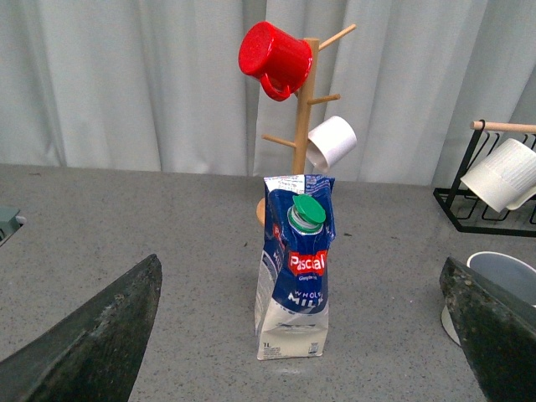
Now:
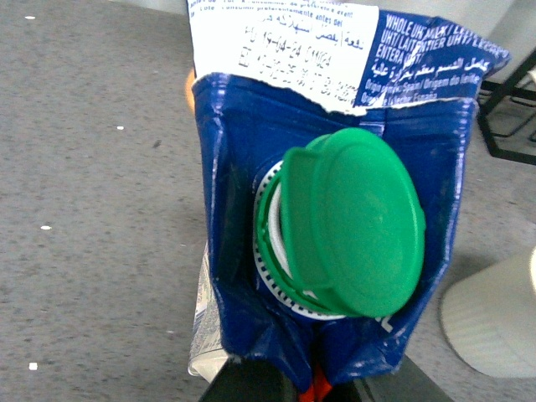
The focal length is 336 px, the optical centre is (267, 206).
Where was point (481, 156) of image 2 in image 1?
[452, 232]
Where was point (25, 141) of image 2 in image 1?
[174, 249]
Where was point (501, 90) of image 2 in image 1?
[451, 192]
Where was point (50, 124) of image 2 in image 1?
[185, 239]
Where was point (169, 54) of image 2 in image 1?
[242, 197]
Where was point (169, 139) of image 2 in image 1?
[252, 241]
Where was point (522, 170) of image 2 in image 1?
[484, 239]
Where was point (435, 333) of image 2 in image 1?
[438, 334]
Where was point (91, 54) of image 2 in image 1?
[198, 202]
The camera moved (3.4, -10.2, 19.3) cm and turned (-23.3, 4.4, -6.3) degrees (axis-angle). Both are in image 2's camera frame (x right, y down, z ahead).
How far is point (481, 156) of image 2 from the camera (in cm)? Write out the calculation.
Match in image 1: (452, 232)
Lens distortion: small
Corrected for the turn = (452, 232) rotated by (23.3, -4.4, 6.3) degrees = (430, 113)
Parallax in x = 430 - 481 = -51 px
Pixels from centre = 430 - 267 = 163 px
Depth = (focal length * move right - pixels from centre * move ahead) / parallax = (336 * 3.4 - 163 * 19.3) / (-51) = (1142.4 - 3145.9) / (-51) = -2003.5 / (-51) = 39.3 cm
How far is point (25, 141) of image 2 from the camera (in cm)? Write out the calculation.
Match in image 1: (174, 249)
Lens distortion: small
Corrected for the turn = (174, 249) rotated by (23.3, -4.4, 6.3) degrees = (144, 96)
Parallax in x = 144 - 25 = 119 px
Pixels from centre = 144 - 267 = -123 px
Depth = (focal length * move right - pixels from centre * move ahead) / parallax = (336 * 3.4 - (-123) * 19.3) / 119 = (1142.4 - (-2373.9)) / 119 = 3516.3 / 119 = 29.5 cm
